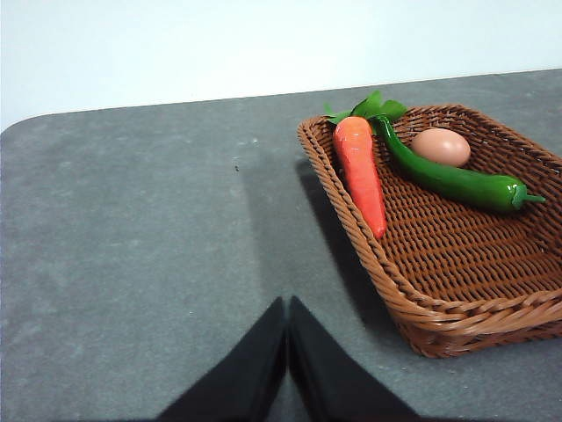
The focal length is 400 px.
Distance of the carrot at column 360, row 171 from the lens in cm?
36.2
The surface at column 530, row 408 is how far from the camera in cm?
22.0
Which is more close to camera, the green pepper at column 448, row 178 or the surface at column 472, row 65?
green pepper at column 448, row 178
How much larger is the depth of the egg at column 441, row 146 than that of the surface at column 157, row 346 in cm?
13.7
